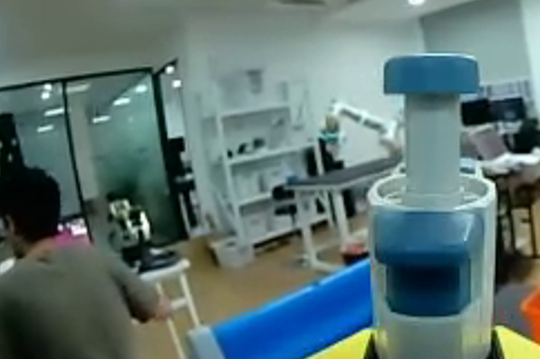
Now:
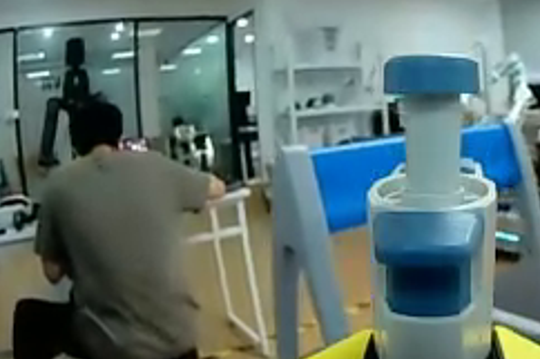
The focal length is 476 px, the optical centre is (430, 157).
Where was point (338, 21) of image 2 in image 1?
[261, 62]
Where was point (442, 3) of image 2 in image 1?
[364, 32]
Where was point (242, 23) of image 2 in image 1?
[168, 70]
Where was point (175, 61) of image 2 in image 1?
[107, 112]
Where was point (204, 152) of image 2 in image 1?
[140, 228]
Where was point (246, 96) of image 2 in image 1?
[180, 143]
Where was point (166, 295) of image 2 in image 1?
out of view
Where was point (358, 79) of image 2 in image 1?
[286, 119]
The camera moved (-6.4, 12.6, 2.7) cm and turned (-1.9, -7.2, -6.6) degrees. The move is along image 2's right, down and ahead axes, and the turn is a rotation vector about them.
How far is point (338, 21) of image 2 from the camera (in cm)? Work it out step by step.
In image 1: (261, 62)
Lens distortion: too large to triangulate
Depth by eye ≈ 506.1 cm
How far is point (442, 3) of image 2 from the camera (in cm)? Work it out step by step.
In image 1: (364, 32)
Lens distortion: too large to triangulate
Depth by eye ≈ 593.9 cm
